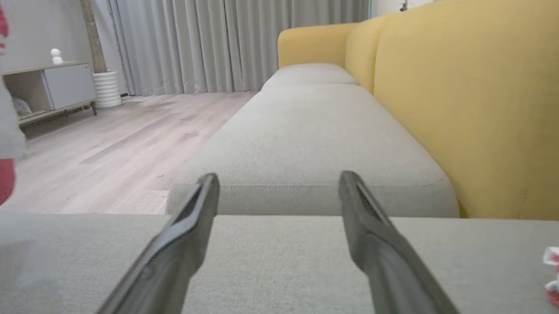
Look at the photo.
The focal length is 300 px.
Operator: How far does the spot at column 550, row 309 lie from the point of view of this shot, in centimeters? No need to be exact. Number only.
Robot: 23
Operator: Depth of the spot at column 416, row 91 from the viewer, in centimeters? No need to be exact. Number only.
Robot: 87
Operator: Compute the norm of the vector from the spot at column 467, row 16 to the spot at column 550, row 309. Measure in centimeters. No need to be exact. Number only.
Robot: 59
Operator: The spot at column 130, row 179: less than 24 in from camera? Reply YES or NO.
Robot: NO
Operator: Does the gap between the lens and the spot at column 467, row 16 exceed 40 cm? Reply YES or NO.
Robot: YES
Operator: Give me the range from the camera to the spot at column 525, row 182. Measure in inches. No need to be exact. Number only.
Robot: 18
